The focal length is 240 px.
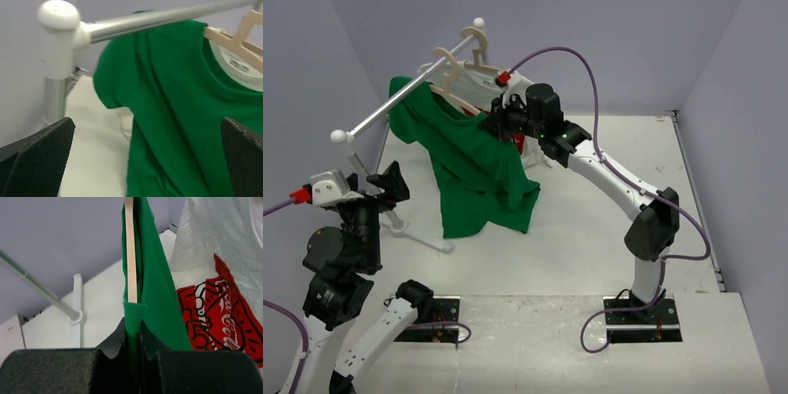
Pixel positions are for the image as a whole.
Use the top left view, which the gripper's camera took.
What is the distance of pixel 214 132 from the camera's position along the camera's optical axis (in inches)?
16.06

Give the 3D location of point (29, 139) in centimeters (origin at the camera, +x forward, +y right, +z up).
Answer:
(11.9, -4.7, -1.9)

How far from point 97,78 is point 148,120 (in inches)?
5.61

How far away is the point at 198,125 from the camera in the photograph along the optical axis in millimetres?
425

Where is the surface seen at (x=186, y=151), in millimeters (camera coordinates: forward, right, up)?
(503, 115, -110)

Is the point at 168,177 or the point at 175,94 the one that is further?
the point at 168,177

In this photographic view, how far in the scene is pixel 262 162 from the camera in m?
0.089

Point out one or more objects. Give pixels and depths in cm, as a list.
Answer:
- shirt (185, 125): 44.8 cm

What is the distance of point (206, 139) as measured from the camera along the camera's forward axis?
424 mm

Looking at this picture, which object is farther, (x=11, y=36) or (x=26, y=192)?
(x=11, y=36)

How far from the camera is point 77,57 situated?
0.847 metres

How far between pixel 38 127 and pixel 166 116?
381 mm

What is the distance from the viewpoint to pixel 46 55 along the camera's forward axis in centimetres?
19.5

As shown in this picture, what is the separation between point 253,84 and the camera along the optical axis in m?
0.550

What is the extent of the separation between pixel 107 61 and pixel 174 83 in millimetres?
156

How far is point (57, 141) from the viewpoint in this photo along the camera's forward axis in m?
0.133

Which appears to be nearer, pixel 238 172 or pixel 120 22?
pixel 238 172

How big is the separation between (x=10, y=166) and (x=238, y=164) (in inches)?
3.87
